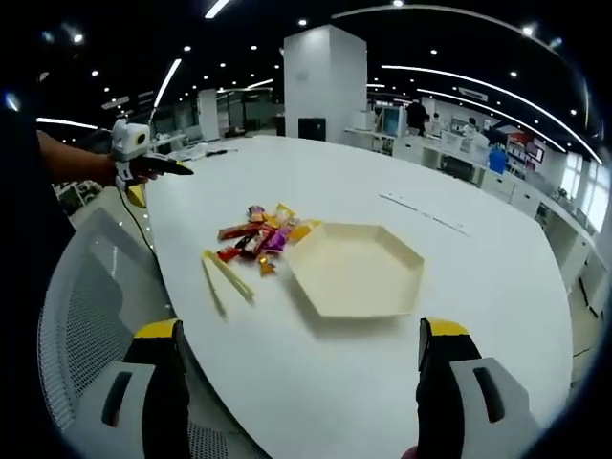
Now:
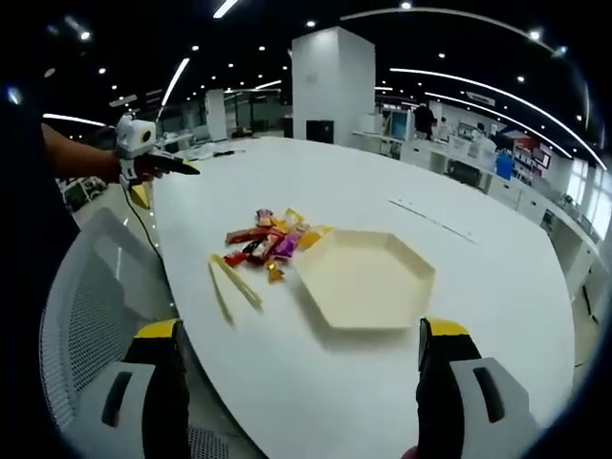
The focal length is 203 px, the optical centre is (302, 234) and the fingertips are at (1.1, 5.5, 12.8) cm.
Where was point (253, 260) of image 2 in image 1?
[246, 255]
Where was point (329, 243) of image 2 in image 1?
[319, 236]
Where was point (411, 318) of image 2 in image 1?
[401, 307]
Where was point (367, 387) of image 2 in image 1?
[360, 376]
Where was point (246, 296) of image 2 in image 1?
[239, 290]
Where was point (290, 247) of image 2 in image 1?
[281, 241]
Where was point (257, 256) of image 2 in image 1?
[249, 251]
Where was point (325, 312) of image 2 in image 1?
[316, 303]
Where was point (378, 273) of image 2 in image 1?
[368, 265]
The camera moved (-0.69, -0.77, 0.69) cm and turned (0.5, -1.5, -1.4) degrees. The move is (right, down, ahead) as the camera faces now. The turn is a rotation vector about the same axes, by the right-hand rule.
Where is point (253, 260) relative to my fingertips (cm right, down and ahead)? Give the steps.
In image 1: (246, 255)
Lens distortion: small
Corrected for the turn = (246, 255) rotated by (-0.5, 1.5, 1.4) degrees = (251, 255)
Parallax in y = 255 - 260 = -5 px, too small to triangulate
Depth by eye ≈ 33.2 cm
Right of the camera ≈ -8.2 cm
Down from the camera ≈ 4.5 cm
Offset = (right, down, depth) - fingertips = (-8.2, 4.5, 33.2) - (1.1, 5.5, 12.8) = (-9.3, -1.0, 20.4) cm
Between the fingers? no
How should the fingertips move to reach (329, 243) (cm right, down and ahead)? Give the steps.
In image 1: (319, 236)
Lens distortion: small
Corrected for the turn = (319, 236) rotated by (-0.5, 1.5, 1.4) degrees = (324, 238)
Parallax in x = 324 - 329 = -5 px, too small to triangulate
Depth by eye ≈ 35.2 cm
Right of the camera = (x - centre x) · depth / focal length = (329 - 302) · 35.2 / 203 = 4.7 cm
Down from the camera = (y - centre y) · depth / focal length = (243 - 234) · 35.2 / 203 = 1.6 cm
Offset = (right, down, depth) - fingertips = (4.7, 1.6, 35.2) - (1.1, 5.5, 12.8) = (3.6, -3.9, 22.4) cm
Between the fingers? no
